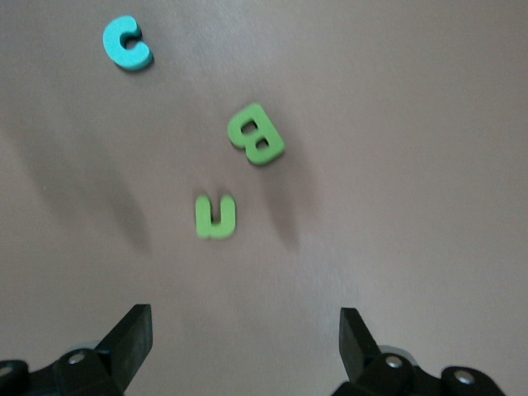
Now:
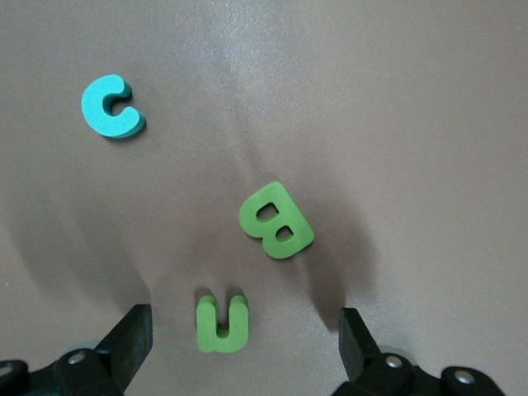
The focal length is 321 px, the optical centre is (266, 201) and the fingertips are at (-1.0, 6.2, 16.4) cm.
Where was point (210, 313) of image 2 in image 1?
[206, 206]
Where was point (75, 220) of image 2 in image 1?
[97, 136]
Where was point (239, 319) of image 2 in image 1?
[228, 212]
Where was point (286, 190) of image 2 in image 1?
[264, 110]
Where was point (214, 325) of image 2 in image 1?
[209, 216]
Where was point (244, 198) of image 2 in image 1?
[231, 117]
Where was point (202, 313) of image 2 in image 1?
[199, 206]
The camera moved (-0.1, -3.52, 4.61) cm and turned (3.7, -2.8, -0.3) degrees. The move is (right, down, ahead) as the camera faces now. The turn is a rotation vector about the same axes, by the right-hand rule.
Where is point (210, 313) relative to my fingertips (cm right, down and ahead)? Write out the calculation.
In image 1: (206, 206)
Lens distortion: small
Without the rotation = (206, 206) rotated by (-3.7, 2.8, 0.3) degrees = (222, 226)
Disparity in y = 226 - 313 = -87 px
Pixels from centre = 226 - 201 = 25 px
Depth = (focal length * move down - pixels from centre * move ahead) / disparity = (321 * (-3.52) - 25 * 4.61) / (-87) = (-1129.92 - 115.25) / (-87) = -1245.17 / (-87) = 14.3 cm
Right of the camera = (x - centre x) * depth / focal length = (210 - 266) * 14.3 / 321 = -2.5 cm
Down from the camera = (y - centre y) * depth / focal length = (313 - 201) * 14.3 / 321 = 5.0 cm
Offset = (right, down, depth) - fingertips = (-2.5, 5.0, 14.3) - (-1.0, 6.2, 16.4) = (-1.5, -1.2, -2.1) cm
Would closing now pinch that exact spot? maybe
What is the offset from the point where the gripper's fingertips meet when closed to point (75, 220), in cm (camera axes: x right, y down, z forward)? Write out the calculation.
In image 1: (97, 136)
Lens distortion: small
Without the rotation = (97, 136) rotated by (-3.7, 2.8, 0.3) degrees = (119, 158)
Disparity in y = 158 - 220 = -62 px
Pixels from centre = 158 - 201 = -43 px
Depth = (focal length * move down - pixels from centre * move ahead) / disparity = (321 * (-3.52) - (-43) * 4.61) / (-62) = (-1129.92 - (-198.23)) / (-62) = -931.69 / (-62) = 15.0 cm
Right of the camera = (x - centre x) * depth / focal length = (75 - 266) * 15.0 / 321 = -8.9 cm
Down from the camera = (y - centre y) * depth / focal length = (220 - 201) * 15.0 / 321 = 0.9 cm
Offset = (right, down, depth) - fingertips = (-8.9, 0.9, 15.0) - (-1.0, 6.2, 16.4) = (-7.9, -5.3, -1.4) cm
Would closing now pinch that exact spot? no
